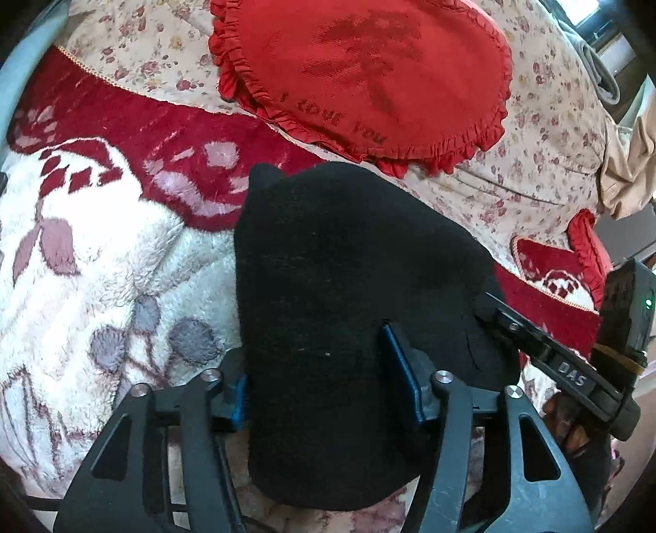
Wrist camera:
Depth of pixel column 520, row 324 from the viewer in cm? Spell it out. thirteen centimetres
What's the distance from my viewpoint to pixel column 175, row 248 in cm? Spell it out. twelve centimetres
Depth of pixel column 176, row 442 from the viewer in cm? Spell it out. nine centimetres
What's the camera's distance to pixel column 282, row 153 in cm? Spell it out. twenty centimetres
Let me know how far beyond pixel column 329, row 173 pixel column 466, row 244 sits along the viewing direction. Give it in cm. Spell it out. six centimetres
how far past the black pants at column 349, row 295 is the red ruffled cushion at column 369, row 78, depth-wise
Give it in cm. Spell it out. ten centimetres
